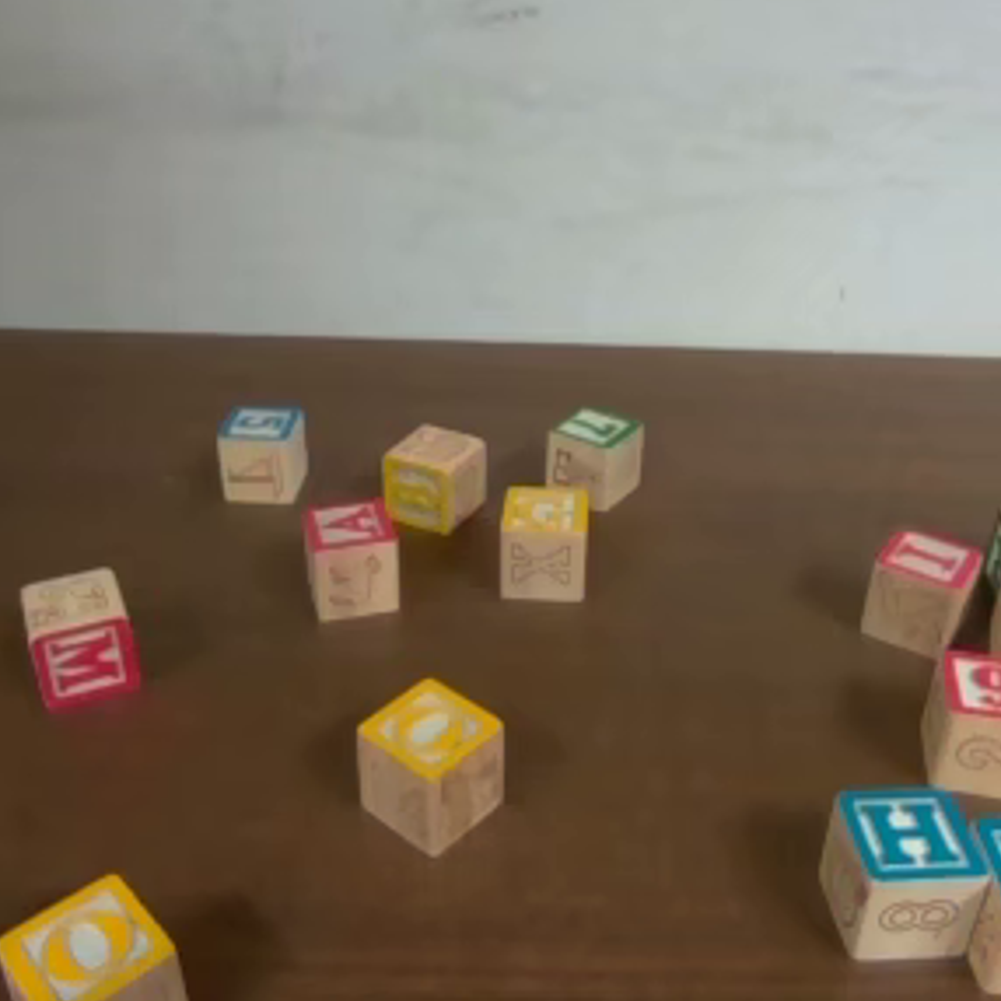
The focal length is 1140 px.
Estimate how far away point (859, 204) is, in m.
0.584
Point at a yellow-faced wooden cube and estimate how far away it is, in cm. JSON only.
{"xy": [439, 460], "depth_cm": 45.3}
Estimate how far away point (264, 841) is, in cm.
32.1
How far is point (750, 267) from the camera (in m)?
0.605
